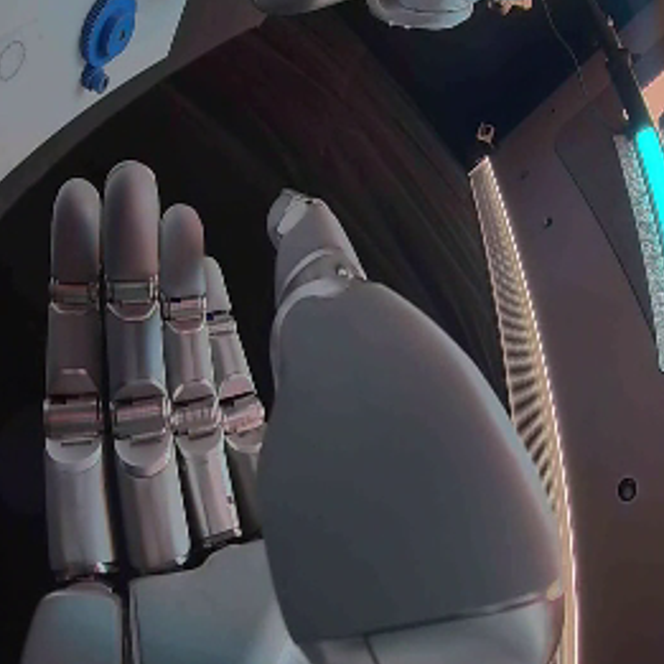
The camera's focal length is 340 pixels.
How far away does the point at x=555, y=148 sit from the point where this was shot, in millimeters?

2340 mm

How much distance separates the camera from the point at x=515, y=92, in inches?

106.2 in

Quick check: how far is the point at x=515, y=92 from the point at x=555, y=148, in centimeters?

70.4 cm

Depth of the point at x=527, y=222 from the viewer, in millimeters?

2343 mm

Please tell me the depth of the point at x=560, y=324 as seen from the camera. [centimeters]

182.4 cm

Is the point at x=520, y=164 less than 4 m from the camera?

Yes

